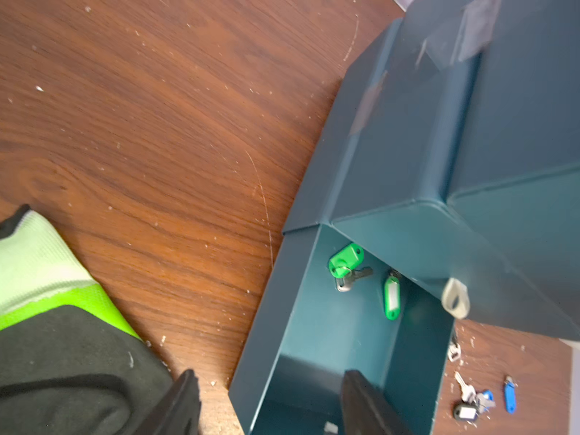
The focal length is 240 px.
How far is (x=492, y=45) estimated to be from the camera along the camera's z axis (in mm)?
132

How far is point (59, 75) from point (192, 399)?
0.226m

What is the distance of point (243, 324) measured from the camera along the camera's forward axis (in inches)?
8.32

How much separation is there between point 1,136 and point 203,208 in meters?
0.137

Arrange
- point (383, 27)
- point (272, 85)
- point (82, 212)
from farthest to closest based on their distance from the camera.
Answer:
1. point (383, 27)
2. point (272, 85)
3. point (82, 212)

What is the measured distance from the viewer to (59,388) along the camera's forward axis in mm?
133

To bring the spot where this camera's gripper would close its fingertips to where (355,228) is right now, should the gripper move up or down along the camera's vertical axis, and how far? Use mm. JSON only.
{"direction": "up", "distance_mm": 50}

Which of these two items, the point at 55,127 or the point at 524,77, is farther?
the point at 55,127

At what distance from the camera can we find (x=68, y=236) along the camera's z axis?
0.159m

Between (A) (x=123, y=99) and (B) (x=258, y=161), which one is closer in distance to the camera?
(A) (x=123, y=99)

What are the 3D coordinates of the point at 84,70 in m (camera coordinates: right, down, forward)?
(-0.156, -0.104, 0.179)

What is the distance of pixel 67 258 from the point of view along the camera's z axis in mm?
150

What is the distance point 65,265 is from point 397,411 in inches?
12.54

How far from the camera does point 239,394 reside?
171 mm

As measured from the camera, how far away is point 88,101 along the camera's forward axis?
0.177 metres

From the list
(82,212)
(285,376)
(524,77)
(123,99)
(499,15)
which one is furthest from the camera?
(285,376)

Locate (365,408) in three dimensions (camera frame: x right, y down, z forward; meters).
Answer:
(0.022, 0.053, 0.071)

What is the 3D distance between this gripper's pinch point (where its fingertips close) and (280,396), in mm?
157

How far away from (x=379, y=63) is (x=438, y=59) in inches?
3.13

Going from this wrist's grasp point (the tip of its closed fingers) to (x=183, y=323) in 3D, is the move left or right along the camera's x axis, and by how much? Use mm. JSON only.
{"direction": "left", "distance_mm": 79}

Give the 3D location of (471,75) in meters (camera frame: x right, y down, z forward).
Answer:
(0.088, -0.065, 0.134)

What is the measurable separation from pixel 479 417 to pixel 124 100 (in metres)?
0.593

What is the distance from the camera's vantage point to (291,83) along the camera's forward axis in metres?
0.274

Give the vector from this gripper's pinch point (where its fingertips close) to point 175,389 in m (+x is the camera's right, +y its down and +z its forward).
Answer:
(-0.030, -0.003, -0.016)

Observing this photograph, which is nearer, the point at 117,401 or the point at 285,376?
the point at 117,401

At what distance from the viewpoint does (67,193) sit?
0.162 metres

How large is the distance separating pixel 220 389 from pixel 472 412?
39.1 cm
